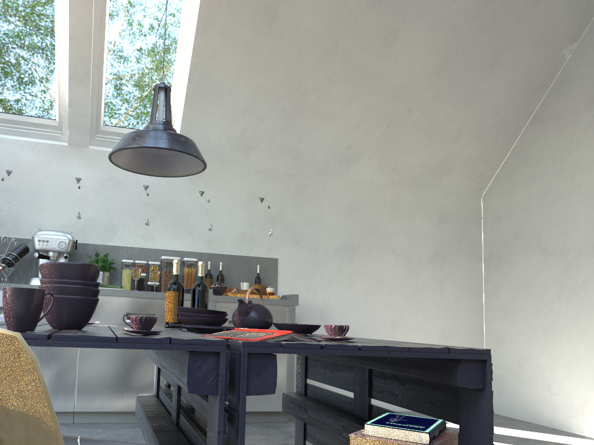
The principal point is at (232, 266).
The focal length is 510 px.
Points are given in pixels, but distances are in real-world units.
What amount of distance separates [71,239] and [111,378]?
1170 mm

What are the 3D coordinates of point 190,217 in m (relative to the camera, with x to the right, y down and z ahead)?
(-0.41, -0.46, 4.82)

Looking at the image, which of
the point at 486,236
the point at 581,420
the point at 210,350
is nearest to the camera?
the point at 210,350

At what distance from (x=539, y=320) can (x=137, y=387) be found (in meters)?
3.82

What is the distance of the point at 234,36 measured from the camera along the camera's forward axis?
13.7 ft

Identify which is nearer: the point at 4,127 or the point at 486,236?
the point at 4,127

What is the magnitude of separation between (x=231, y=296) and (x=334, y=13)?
98.2 inches

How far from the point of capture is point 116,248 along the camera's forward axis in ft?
15.1

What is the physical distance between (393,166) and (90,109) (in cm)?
303

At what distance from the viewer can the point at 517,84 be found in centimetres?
483

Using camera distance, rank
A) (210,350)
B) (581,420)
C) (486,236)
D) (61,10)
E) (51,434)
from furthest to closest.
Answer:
(486,236)
(581,420)
(61,10)
(210,350)
(51,434)

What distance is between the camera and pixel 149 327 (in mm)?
1452

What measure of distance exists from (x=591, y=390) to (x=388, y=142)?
2.82 m

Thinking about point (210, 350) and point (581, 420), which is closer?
point (210, 350)

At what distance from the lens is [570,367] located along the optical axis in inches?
178

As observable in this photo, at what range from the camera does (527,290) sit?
16.5 ft

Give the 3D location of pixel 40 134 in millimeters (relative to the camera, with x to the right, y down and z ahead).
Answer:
(-1737, -1188, 4574)

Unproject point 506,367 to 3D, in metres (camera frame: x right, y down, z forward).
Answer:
(2.78, 1.04, 5.22)

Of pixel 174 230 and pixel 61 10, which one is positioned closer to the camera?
pixel 61 10

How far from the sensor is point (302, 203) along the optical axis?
5.13 metres

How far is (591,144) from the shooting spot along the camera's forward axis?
175 inches

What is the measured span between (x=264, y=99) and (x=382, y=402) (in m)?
3.18

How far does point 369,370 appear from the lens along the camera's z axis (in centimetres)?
215
